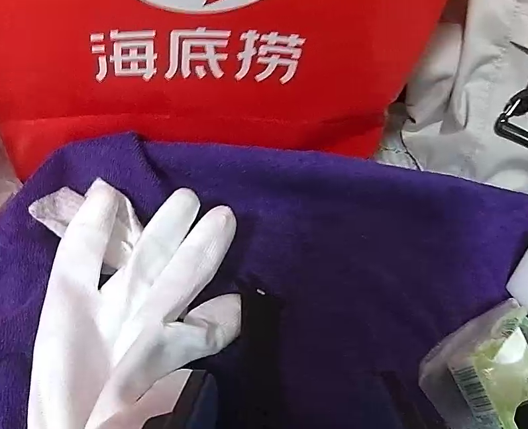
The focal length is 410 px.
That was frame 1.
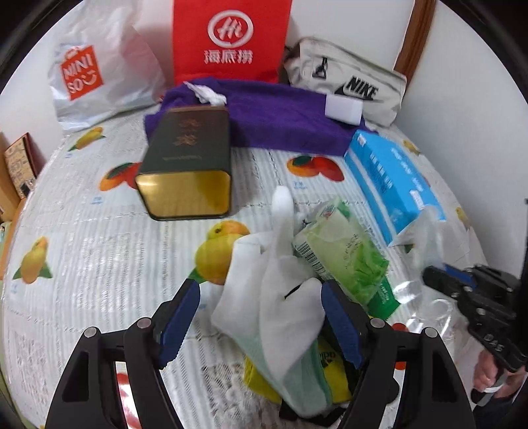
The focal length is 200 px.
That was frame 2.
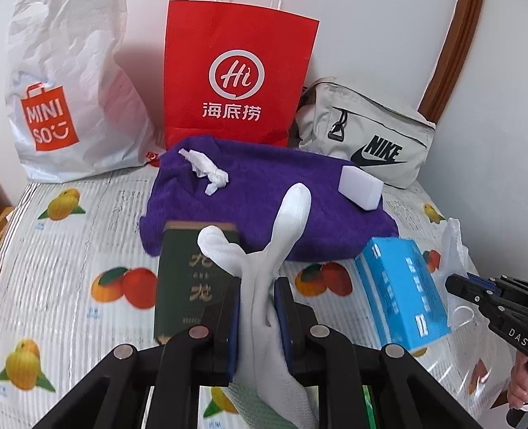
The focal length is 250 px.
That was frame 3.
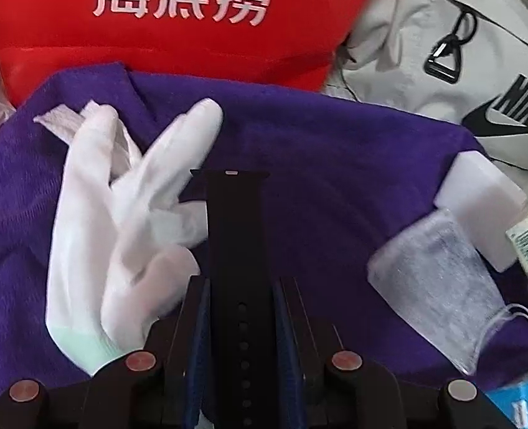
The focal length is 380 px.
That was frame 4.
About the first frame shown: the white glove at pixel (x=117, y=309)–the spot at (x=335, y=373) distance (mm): 108
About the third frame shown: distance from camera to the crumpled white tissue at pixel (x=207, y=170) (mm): 370
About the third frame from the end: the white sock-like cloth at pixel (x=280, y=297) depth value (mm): 125
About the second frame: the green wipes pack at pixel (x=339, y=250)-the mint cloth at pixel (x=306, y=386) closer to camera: mint cloth
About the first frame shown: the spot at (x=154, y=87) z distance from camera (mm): 189
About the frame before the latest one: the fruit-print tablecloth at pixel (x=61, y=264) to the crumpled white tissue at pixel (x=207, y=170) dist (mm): 256
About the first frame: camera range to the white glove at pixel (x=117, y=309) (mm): 156
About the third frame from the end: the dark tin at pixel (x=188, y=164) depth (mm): 141
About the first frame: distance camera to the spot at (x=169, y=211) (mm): 176
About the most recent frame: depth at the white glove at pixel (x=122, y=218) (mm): 166
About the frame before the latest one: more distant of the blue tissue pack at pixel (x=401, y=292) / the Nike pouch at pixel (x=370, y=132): Nike pouch
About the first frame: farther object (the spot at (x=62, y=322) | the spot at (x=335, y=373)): spot at (x=335, y=373)
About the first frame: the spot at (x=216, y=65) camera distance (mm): 183
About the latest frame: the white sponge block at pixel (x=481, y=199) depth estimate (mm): 248
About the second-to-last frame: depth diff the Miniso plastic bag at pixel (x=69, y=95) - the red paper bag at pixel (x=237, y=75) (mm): -133
